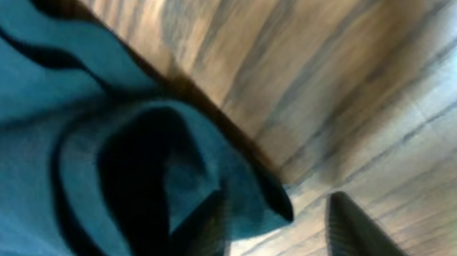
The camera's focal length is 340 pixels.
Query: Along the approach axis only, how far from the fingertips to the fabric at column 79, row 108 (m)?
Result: About 0.010 m along the axis.
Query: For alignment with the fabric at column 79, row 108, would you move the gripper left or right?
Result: Should be left.
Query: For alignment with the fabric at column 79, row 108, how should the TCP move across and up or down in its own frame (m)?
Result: Go 0.056 m left and 0.026 m up.
